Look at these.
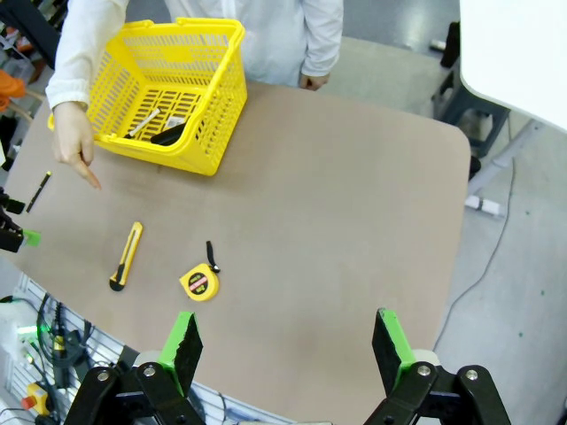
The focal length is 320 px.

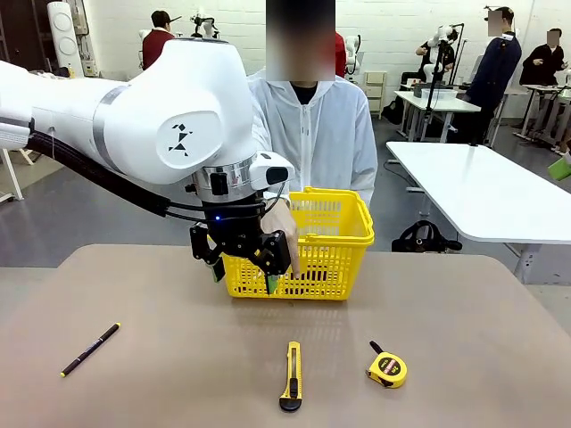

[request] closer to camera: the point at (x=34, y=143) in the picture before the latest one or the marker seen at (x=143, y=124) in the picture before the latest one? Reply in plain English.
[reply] The marker seen at (x=143, y=124) in the picture before the latest one is in front.
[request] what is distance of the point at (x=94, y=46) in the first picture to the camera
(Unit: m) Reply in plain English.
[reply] 0.414m.
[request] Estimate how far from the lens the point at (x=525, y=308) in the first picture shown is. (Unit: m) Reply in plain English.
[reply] That's 1.210m.
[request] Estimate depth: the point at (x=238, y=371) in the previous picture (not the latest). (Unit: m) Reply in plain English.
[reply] 0.507m.
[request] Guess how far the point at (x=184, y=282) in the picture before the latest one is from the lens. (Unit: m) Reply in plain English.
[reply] About 0.537m from the camera.
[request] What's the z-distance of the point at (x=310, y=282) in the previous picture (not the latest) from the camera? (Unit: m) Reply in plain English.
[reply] It's about 0.527m away.
